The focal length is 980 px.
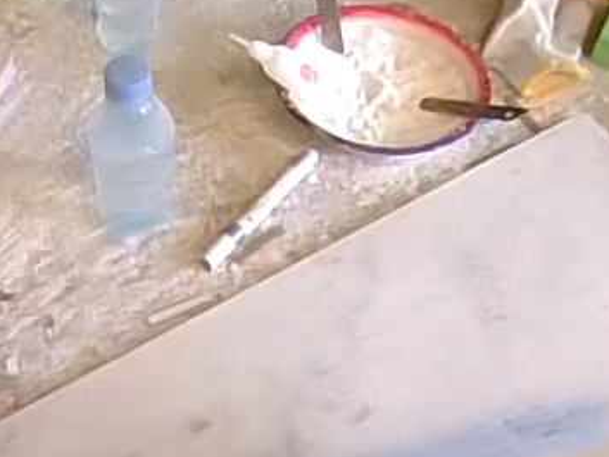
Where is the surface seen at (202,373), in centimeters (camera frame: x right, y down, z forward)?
(-7.3, 10.1, 68.4)

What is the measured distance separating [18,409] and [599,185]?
0.49 metres

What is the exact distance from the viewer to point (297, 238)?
0.77m

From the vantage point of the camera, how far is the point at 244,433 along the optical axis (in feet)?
2.17

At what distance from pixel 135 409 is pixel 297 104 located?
28.5 cm

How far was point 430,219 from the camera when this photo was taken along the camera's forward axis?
78.8cm

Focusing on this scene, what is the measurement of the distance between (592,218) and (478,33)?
22.1 centimetres

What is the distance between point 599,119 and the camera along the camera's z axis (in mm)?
898

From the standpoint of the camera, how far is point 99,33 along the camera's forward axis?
0.87m

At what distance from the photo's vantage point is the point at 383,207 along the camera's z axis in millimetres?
803

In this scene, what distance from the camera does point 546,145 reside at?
2.781 feet

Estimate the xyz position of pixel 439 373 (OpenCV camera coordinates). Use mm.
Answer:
(89, 99, 698)

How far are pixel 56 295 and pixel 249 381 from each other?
0.520 feet

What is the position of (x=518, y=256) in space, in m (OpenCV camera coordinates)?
(0.157, 0.020, 0.773)

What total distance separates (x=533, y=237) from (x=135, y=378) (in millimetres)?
326

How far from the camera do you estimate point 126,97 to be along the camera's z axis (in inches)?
25.35

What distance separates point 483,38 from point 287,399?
1.382ft

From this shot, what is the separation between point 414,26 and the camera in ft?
2.89
